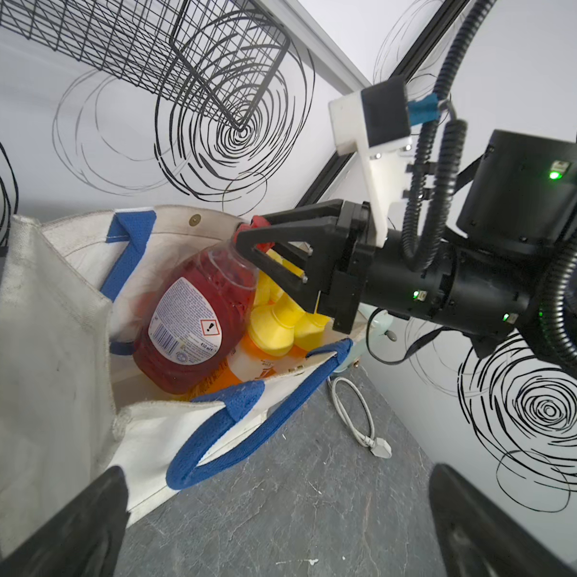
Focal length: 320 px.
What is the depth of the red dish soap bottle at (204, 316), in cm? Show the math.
Real size ≈ 8.2 cm
Opposite edges: (166, 288), (238, 341)
Apparent size = √((238 − 166)² + (341 − 288)²) = 89 px
Depth = focal length × real size ÷ apparent size = 320 × 8.2 ÷ 89 = 29.5 cm
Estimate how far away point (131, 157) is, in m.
0.493
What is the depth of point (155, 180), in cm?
54.7
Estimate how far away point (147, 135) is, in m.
0.483
